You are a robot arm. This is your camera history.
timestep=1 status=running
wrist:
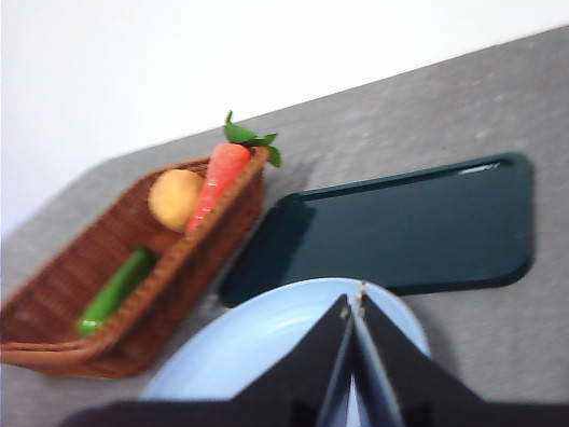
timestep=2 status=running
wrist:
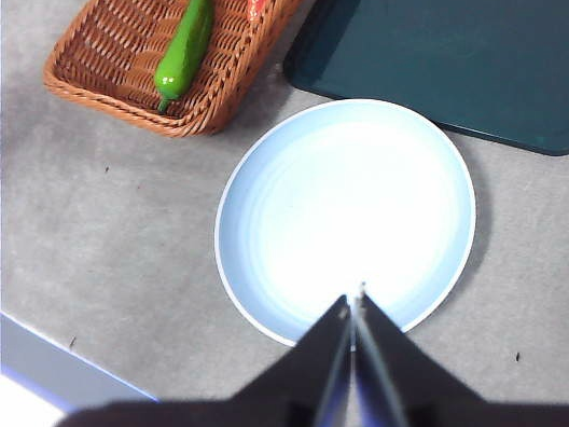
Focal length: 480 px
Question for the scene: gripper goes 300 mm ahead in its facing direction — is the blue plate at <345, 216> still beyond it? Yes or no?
No

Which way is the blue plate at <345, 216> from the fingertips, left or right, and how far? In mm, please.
7 mm left

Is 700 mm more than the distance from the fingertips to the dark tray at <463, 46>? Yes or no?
Yes

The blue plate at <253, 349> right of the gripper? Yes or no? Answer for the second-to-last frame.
No

